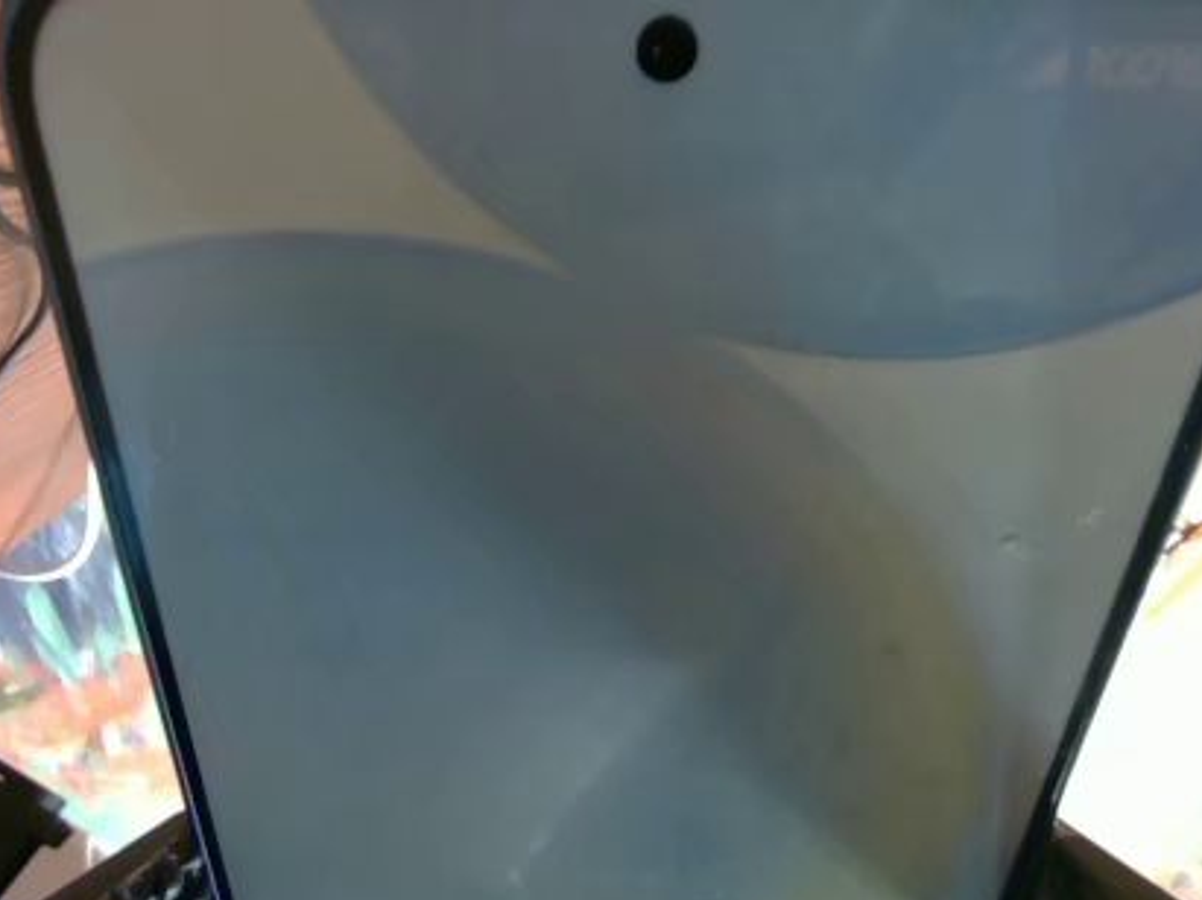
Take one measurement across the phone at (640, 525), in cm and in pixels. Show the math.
True span ≈ 7.6 cm
Endpoints: (115, 525), (1168, 525)
Span in the image = 1168 - 115 = 1053 px
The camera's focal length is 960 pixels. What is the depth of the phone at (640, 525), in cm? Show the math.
Distance from the camera = focal length · true span / span in the image = 960 · 7.6 / 1053 = 6.9 cm
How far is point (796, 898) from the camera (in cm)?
8.4
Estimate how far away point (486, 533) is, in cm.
7.0
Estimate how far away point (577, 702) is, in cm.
7.6
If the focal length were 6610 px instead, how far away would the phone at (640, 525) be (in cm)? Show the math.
Distance from the camera = focal length · true span / span in the image = 6610 · 7.6 / 1053 = 47.7 cm
